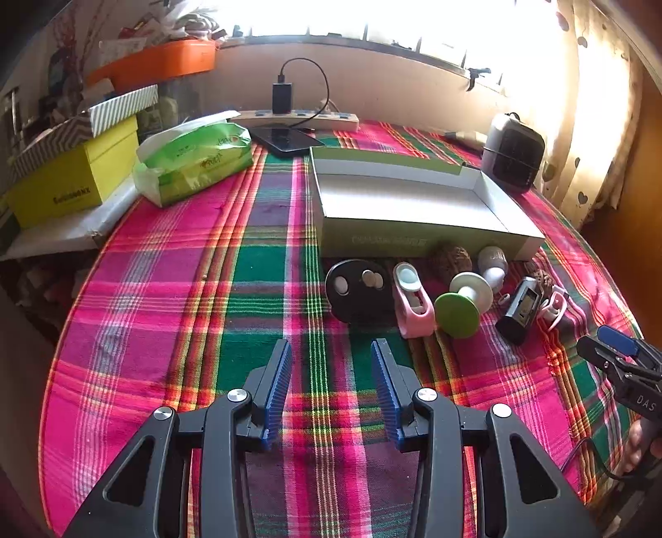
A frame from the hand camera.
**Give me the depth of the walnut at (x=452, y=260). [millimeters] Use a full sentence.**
Measured from the camera, the walnut at (x=452, y=260) is 171 millimeters away.

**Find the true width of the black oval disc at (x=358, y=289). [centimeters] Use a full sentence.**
The black oval disc at (x=358, y=289) has a width of 4 centimeters.

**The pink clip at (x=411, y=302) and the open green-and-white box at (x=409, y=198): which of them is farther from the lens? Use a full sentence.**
Between the pink clip at (x=411, y=302) and the open green-and-white box at (x=409, y=198), the more distant from the lens is the open green-and-white box.

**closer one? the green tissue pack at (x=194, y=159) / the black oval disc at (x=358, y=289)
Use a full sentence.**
Out of the green tissue pack at (x=194, y=159) and the black oval disc at (x=358, y=289), closest to the camera is the black oval disc.

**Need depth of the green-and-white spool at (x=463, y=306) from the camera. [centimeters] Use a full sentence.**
The distance from the camera to the green-and-white spool at (x=463, y=306) is 14 centimeters.

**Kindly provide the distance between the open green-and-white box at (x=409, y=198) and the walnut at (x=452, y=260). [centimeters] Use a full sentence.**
The open green-and-white box at (x=409, y=198) and the walnut at (x=452, y=260) are 12 centimeters apart.

